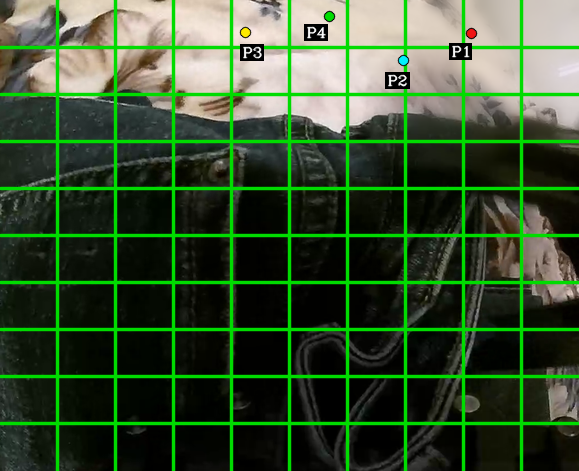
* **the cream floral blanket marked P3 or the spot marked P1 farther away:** The spot marked P1.
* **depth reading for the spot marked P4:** 263 millimetres.
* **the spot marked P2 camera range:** 290 millimetres.
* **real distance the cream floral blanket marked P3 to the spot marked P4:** 102 millimetres.
